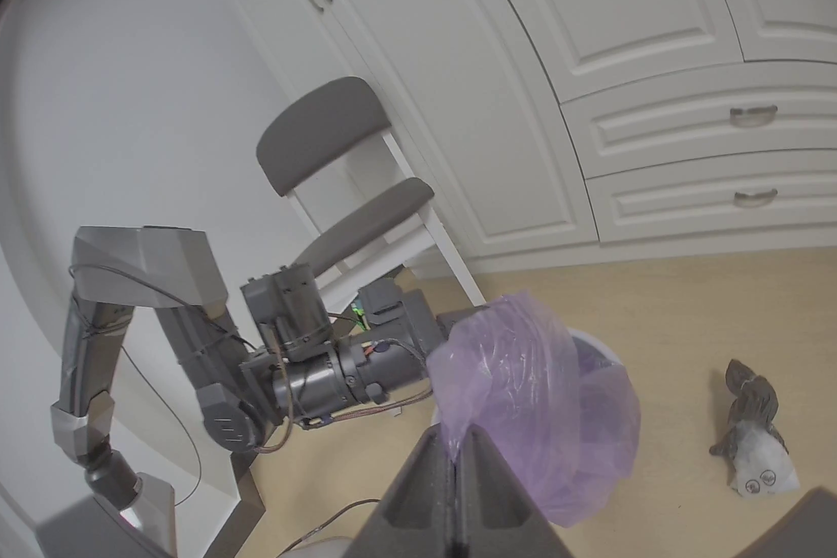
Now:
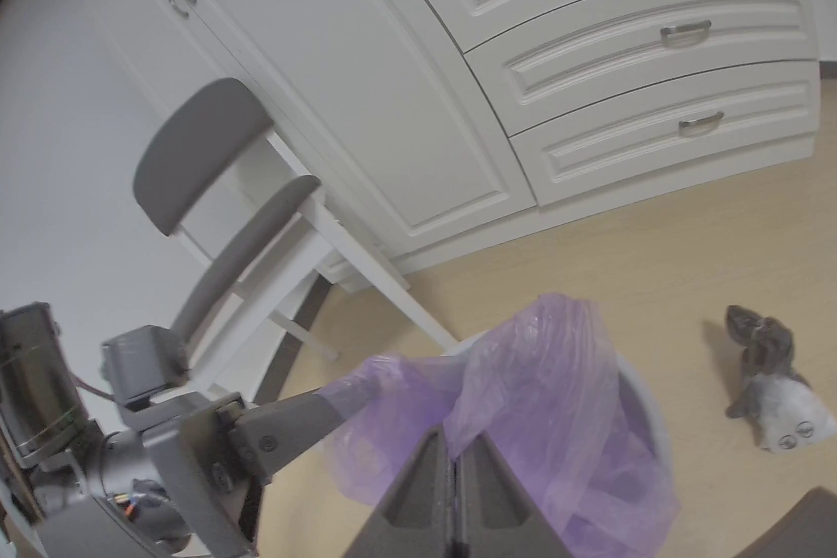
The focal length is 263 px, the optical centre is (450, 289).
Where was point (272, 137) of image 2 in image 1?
[387, 136]
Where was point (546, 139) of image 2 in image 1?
[616, 187]
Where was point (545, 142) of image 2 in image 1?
[615, 190]
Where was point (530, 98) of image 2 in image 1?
[608, 150]
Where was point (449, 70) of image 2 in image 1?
[546, 115]
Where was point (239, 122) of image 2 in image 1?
[360, 118]
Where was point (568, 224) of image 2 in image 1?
[622, 262]
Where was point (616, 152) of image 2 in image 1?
[676, 209]
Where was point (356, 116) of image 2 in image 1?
[461, 136]
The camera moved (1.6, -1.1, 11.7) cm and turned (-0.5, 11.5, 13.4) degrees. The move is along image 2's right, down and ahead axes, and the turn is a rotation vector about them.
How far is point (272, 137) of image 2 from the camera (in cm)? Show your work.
Match in image 1: (387, 136)
Lens distortion: too large to triangulate
Depth by eye ≈ 48.7 cm
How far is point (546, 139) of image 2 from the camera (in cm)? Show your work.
Match in image 1: (616, 187)
Lens distortion: too large to triangulate
Depth by eye ≈ 46.9 cm
